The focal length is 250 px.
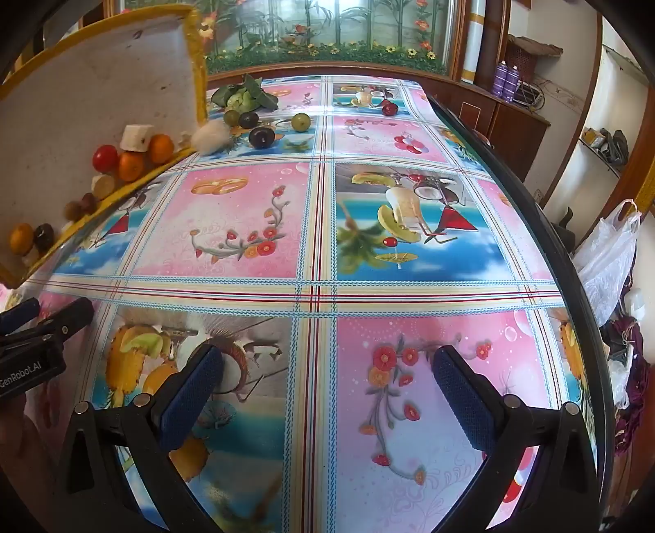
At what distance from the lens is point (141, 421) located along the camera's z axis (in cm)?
4.9

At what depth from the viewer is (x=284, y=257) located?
149 mm

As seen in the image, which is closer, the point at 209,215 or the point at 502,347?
the point at 502,347

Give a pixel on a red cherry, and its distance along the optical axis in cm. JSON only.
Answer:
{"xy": [389, 108], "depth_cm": 29.6}

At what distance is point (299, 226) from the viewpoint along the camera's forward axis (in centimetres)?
16.5

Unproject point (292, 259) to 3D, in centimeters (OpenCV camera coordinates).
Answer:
(-2.0, -0.8, 14.8)

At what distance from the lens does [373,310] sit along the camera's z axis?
0.419 feet

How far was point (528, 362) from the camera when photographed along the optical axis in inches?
4.06

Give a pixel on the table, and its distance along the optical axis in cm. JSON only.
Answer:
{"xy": [315, 287], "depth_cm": 13.6}

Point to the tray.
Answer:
(82, 82)

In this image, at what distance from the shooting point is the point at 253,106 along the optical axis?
31.2 cm

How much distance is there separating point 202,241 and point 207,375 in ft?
0.329

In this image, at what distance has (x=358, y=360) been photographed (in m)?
0.112

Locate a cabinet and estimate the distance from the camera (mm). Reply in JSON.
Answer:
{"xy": [511, 119], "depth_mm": 814}

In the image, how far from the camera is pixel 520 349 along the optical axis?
0.357ft

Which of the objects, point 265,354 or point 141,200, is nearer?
point 265,354

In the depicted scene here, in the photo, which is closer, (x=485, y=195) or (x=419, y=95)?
(x=485, y=195)

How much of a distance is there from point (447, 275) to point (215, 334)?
0.136m

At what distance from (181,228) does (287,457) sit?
0.165 metres

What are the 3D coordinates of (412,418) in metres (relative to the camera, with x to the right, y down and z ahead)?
(0.039, 0.064, 0.094)

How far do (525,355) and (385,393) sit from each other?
8.9 centimetres
